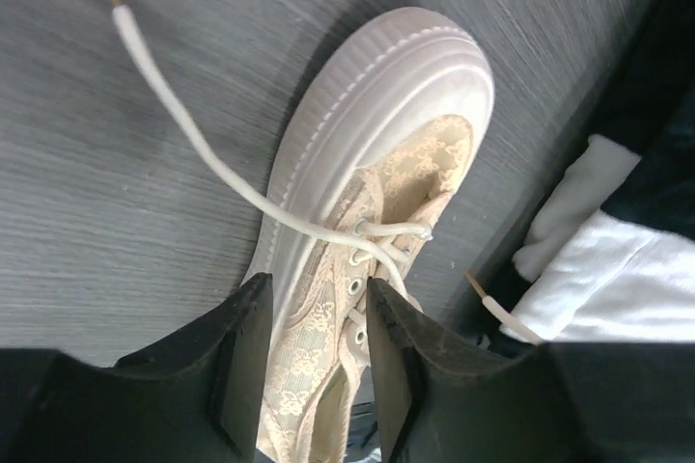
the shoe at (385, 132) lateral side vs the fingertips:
right
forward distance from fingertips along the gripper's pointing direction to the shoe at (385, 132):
5.2 cm
